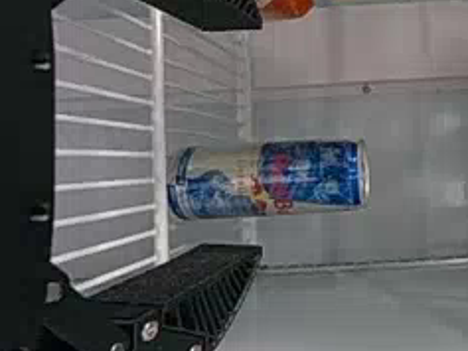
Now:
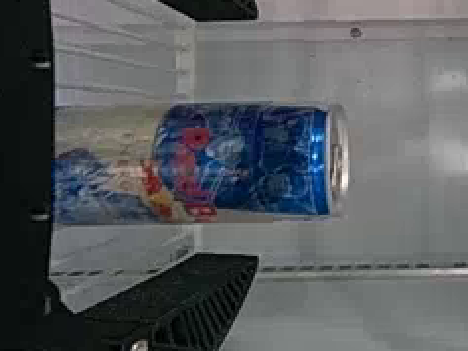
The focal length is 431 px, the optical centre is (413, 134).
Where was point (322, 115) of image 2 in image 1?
[355, 145]
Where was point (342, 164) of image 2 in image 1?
[366, 177]
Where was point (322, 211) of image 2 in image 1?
[357, 202]
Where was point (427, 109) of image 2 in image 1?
[421, 143]
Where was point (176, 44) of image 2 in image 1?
[238, 102]
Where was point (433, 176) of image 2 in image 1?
[427, 193]
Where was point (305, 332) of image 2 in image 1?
[341, 295]
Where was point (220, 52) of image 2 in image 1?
[269, 107]
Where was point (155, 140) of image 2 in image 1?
[258, 163]
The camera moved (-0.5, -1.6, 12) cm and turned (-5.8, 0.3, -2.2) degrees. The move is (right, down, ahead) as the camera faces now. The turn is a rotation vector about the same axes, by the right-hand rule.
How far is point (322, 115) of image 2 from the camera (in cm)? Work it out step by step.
Match in image 1: (355, 145)
Lens distortion: small
With the camera's turn undone = (355, 145) rotated by (5.8, -0.3, 2.2) degrees = (353, 99)
Disparity in x = 353 - 322 = 31 px
Pixels from centre = 353 - 413 = -60 px
Depth = (focal length * move right - pixels from centre * move ahead) / disparity = (431 * (-0.5) - (-60) * 12) / 31 = (-215.5 - (-720)) / 31 = 504.5 / 31 = 16.3 cm
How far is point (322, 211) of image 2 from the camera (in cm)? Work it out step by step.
Match in image 1: (357, 202)
Lens distortion: small
With the camera's turn undone = (357, 202) rotated by (5.8, -0.3, 2.2) degrees = (354, 156)
Disparity in y = 156 - 211 = -55 px
Pixels from centre = 156 - 134 = 22 px
Depth = (focal length * move down - pixels from centre * move ahead) / disparity = (431 * (-1.6) - 22 * 12) / (-55) = (-689.6 - 264) / (-55) = -953.6 / (-55) = 17.3 cm
